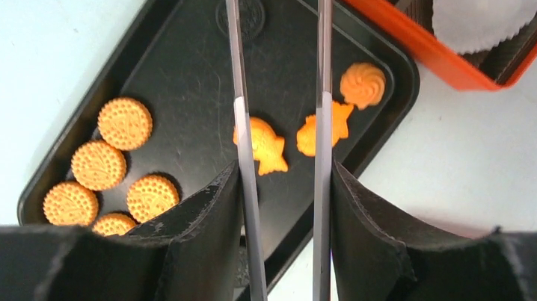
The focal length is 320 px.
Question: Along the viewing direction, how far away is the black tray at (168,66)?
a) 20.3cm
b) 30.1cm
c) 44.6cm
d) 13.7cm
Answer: b

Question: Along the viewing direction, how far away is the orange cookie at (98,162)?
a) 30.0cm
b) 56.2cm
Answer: a

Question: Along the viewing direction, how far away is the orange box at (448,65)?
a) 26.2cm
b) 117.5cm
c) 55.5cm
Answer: a

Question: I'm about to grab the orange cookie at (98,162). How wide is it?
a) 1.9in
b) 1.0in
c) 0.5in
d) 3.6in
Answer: a

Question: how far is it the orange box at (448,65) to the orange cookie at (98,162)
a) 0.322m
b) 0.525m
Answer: a

